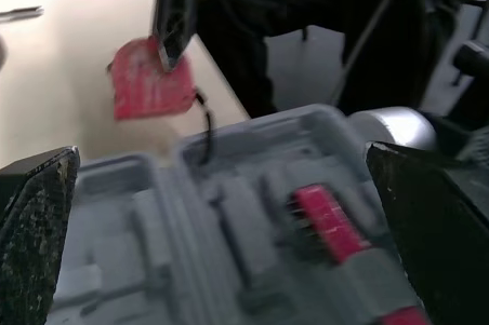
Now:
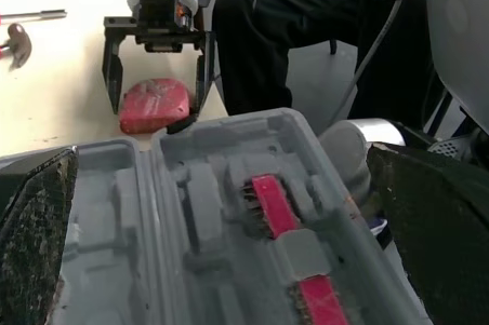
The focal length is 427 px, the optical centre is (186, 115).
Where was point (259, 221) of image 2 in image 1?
[314, 243]
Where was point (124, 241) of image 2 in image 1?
[157, 281]
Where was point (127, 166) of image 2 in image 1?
[145, 187]
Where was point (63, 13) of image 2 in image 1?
[38, 11]
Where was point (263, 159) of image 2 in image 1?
[302, 166]
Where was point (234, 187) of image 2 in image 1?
[276, 202]
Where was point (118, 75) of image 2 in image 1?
moved
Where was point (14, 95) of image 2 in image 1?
out of view
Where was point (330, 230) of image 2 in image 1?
hidden
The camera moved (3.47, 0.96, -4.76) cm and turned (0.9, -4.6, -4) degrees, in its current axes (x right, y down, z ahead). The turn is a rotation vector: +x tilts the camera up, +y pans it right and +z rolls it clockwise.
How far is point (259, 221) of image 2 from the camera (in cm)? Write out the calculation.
Same point in image 1: (314, 243)
Lens distortion: small
Corrected for the turn = (314, 243) rotated by (-0.9, 4.6, 4) degrees = (343, 264)
Disparity in x = 343 - 259 = 84 px
Pixels from centre = 343 - 186 = 157 px
Depth = (focal length × move right - pixels from centre × move ahead) / disparity = (427 × 3.47 - 157 × (-4.76)) / 84 = (1481.69 - (-747.32)) / 84 = 2229.01 / 84 = 26.5 cm
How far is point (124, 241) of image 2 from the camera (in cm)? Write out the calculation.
Same point in image 1: (157, 281)
Lens distortion: small
Corrected for the turn = (157, 281) rotated by (-0.9, 4.6, 4) degrees = (179, 287)
Disparity in x = 179 - 124 = 55 px
Pixels from centre = 179 - 186 = -7 px
Depth = (focal length × move right - pixels from centre × move ahead) / disparity = (427 × 3.47 - (-7) × (-4.76)) / 55 = (1481.69 - 33.32) / 55 = 1448.37 / 55 = 26.3 cm
